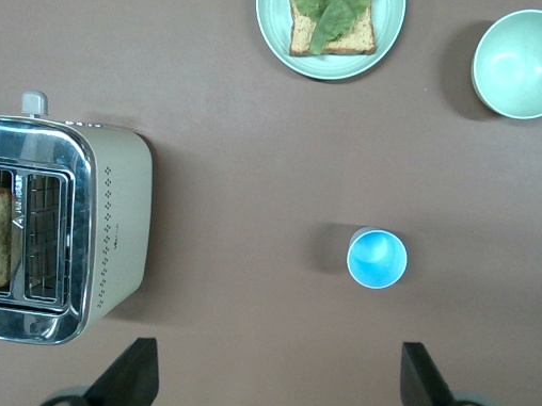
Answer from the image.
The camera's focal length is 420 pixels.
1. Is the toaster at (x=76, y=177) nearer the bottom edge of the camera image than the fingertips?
no
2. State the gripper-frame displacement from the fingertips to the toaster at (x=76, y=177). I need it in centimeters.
left by 23.3, up by 7.1, forward by 27.6
